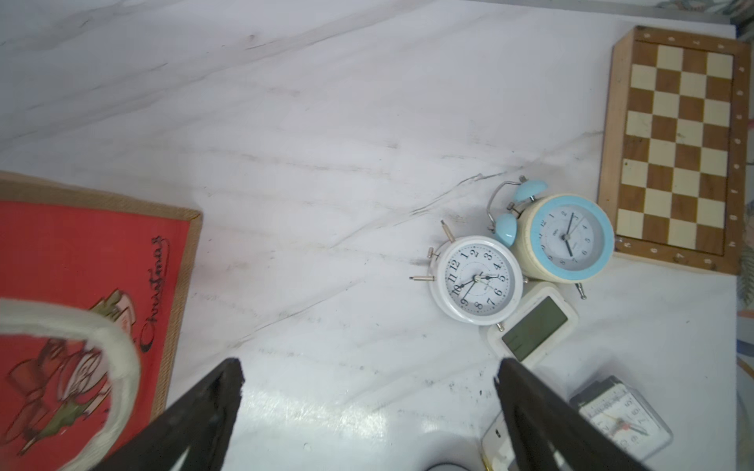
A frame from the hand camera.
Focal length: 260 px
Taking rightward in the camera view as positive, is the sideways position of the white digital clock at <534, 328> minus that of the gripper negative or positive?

positive

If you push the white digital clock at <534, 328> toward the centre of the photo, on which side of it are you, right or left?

right

